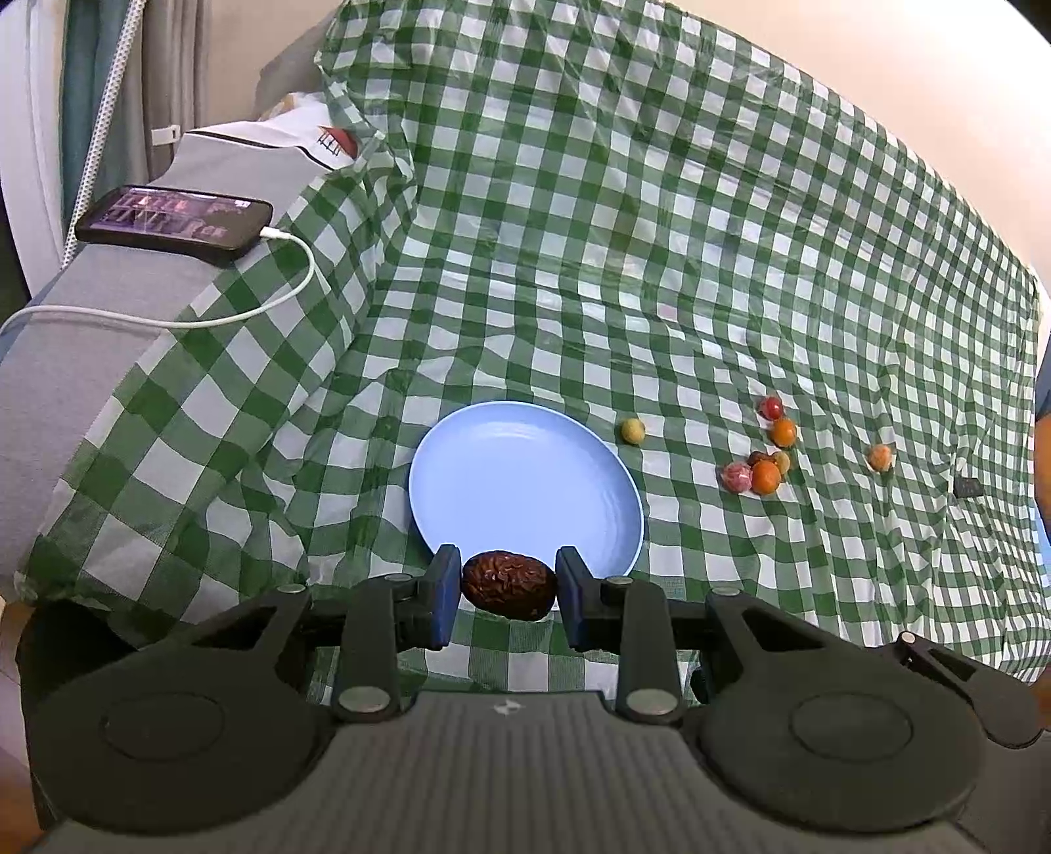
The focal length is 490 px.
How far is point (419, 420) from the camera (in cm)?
43.0
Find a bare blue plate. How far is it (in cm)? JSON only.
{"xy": [525, 479], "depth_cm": 42.1}
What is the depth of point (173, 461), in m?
0.21
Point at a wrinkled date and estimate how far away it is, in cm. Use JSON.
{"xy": [508, 584], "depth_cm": 13.2}
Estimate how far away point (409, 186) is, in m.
0.56
